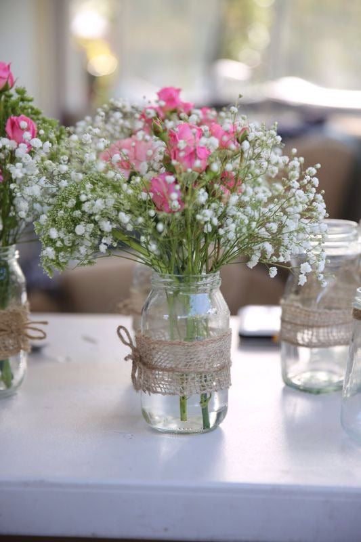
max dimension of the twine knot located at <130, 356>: 62 millimetres
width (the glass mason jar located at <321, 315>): 77 millimetres
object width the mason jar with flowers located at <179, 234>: 263 millimetres
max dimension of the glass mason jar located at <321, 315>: 187 millimetres
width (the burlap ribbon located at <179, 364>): 50 millimetres
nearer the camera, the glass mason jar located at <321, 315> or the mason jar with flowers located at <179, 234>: the mason jar with flowers
